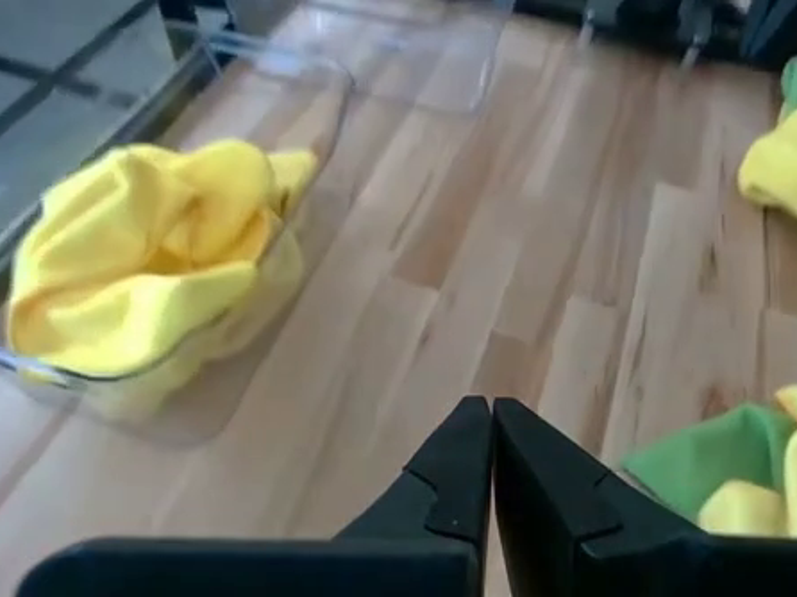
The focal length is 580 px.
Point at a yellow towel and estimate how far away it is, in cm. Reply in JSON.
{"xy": [145, 292], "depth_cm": 28.1}
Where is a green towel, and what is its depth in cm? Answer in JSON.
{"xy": [729, 447], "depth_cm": 34.3}
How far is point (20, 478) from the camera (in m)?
0.330
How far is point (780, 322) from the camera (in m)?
0.415
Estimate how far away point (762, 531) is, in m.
0.301
